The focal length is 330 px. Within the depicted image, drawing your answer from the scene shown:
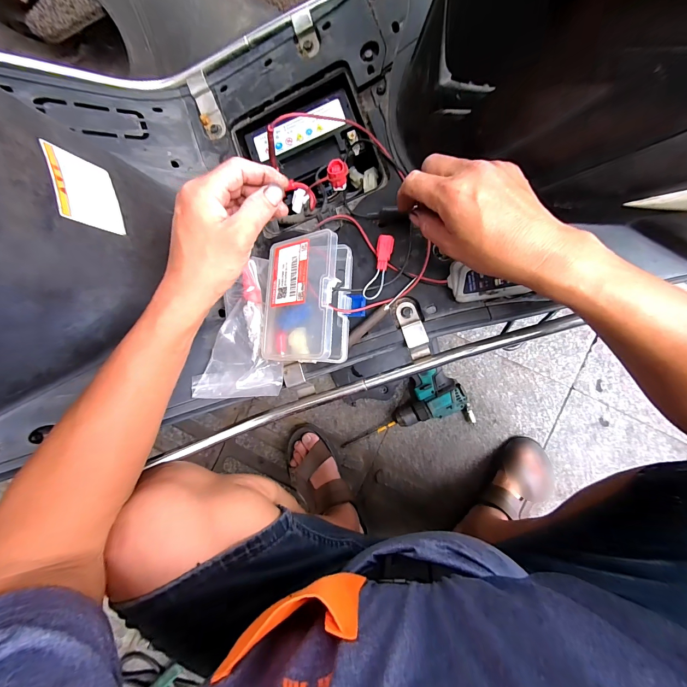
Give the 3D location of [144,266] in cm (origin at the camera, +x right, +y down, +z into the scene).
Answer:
(-19.3, -7.5, 32.0)

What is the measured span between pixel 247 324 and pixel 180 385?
0.10m

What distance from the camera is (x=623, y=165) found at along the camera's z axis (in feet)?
0.82

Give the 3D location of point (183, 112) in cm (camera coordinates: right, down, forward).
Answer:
(-20.9, -30.2, 42.8)

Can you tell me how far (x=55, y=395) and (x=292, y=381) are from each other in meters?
0.23

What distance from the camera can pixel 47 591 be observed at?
8.73 inches

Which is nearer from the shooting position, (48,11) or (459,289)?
(459,289)

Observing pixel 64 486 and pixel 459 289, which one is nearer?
pixel 64 486

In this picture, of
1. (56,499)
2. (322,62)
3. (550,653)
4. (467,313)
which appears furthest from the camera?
(322,62)

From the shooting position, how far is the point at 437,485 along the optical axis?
0.67 meters

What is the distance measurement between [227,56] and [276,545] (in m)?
0.60

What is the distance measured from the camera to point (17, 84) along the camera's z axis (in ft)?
1.16

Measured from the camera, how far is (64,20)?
0.60 meters

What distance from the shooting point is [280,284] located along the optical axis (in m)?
0.36

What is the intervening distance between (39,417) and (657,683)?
0.47m

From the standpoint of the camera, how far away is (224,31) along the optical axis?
0.62m

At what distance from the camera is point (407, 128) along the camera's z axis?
34.9 centimetres

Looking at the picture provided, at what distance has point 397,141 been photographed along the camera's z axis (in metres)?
0.37

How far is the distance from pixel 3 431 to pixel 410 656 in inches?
14.42

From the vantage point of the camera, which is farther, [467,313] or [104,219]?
[467,313]

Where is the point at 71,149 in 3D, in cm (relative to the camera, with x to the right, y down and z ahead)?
(-23.3, -16.6, 28.3)

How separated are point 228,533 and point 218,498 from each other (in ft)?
0.10

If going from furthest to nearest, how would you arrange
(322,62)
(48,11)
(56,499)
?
(48,11), (322,62), (56,499)
